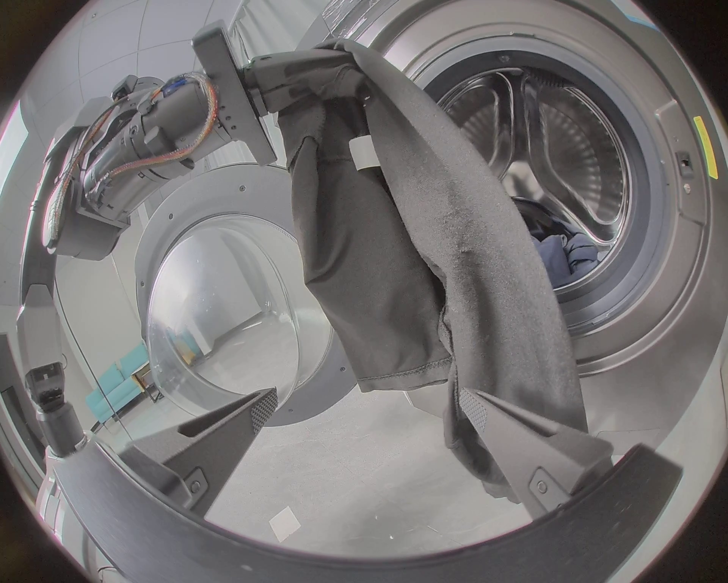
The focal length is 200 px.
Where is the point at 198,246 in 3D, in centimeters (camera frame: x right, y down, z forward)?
(-24.1, -6.4, 23.0)

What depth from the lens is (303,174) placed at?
115 millimetres

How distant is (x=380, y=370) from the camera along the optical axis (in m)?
0.166

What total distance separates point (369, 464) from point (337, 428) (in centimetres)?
17.9

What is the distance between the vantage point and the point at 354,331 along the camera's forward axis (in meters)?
0.152

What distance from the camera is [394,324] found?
14.5cm

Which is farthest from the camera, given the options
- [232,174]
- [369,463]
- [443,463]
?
[369,463]

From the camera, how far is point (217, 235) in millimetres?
234

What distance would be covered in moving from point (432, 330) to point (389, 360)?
4.3cm

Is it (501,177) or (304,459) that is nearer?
(501,177)

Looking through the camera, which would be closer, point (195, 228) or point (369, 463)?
point (195, 228)

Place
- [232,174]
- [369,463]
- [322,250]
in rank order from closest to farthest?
[322,250] < [232,174] < [369,463]

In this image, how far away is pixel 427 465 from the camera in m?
0.329

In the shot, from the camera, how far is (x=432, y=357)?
15.5cm

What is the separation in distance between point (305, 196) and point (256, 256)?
174 mm

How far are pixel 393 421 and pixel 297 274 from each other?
48.1 cm

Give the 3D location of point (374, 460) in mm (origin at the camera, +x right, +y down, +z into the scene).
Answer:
(26, 417, 392)

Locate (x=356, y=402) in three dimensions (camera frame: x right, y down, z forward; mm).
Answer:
(-26, 381, 623)

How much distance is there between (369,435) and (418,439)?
5.50 inches

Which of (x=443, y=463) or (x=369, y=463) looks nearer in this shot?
(x=443, y=463)

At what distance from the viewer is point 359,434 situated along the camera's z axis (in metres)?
0.488

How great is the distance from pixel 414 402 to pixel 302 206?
20.92 inches

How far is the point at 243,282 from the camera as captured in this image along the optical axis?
25.8 cm
